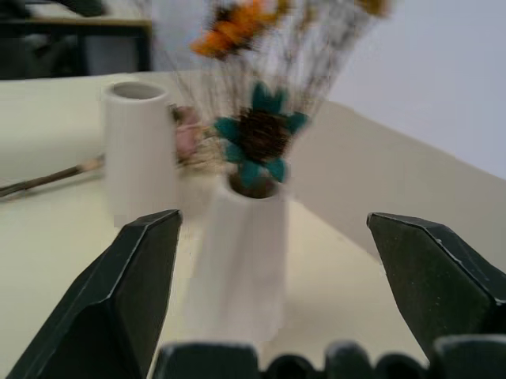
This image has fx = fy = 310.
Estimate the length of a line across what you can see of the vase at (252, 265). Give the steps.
Real size ≈ 6.3 cm
Edge pixels: (196, 258), (285, 270)
Apparent size = √((285 - 196)² + (270 - 258)²) = 90 px
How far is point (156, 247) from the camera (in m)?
0.078
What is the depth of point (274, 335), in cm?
24.8
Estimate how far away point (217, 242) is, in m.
0.192
